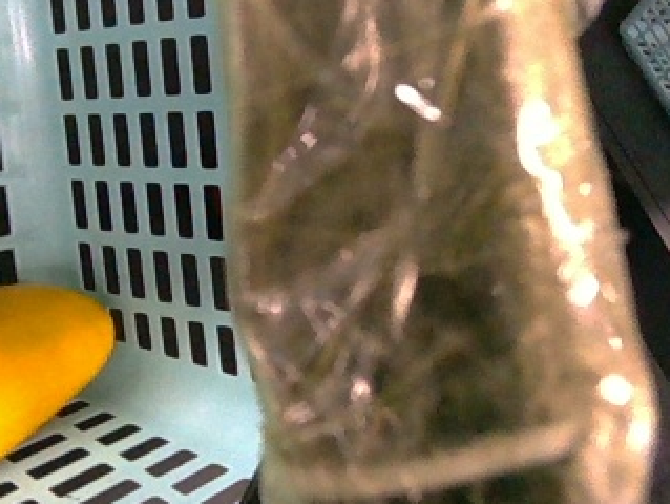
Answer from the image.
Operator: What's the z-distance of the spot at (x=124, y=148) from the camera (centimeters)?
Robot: Somewhere near 31.2 centimeters.
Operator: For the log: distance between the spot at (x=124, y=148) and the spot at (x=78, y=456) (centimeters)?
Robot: approx 11.4 centimeters
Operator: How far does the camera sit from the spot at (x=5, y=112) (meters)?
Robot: Depth: 0.323 meters.
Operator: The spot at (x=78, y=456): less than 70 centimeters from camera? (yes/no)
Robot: Yes.
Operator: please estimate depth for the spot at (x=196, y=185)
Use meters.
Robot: I'd say 0.296 meters.
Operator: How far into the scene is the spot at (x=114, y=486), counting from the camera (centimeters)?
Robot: Looks like 28.7 centimeters.
